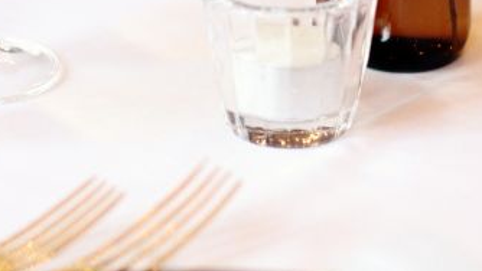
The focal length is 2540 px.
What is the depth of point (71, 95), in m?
0.960
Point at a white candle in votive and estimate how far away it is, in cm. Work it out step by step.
Position in the image: (287, 72)
Edges: (233, 72), (341, 72)
Size in the image = 341 − 233 = 108 px
Actual size ≈ 3.8 cm
Depth = focal length × actual size / size in the image = 2540 × 3.8 / 108 = 89.4 cm
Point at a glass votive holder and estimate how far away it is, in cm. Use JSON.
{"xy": [290, 45], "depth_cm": 89.6}
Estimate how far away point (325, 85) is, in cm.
90.2
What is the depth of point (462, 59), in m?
0.975
